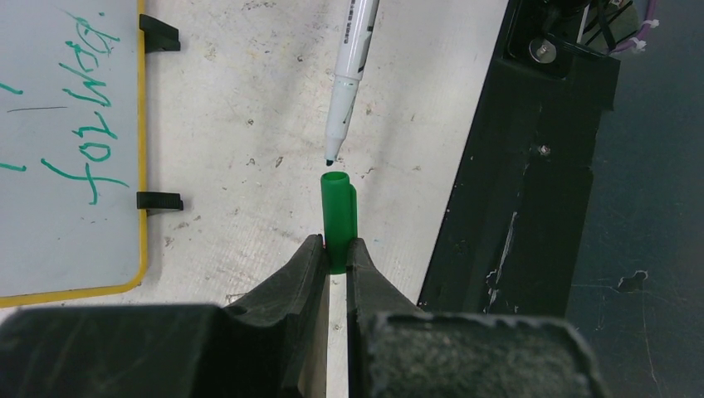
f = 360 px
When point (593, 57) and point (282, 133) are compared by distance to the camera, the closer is point (282, 133).
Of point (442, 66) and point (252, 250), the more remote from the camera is point (442, 66).
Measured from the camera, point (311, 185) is thirty-two centimetres away.
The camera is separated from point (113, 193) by twenty-six centimetres.
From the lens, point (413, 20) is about thirty-six centimetres away.
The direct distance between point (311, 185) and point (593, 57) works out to thirty-three centimetres.
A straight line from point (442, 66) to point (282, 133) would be seventeen centimetres long.
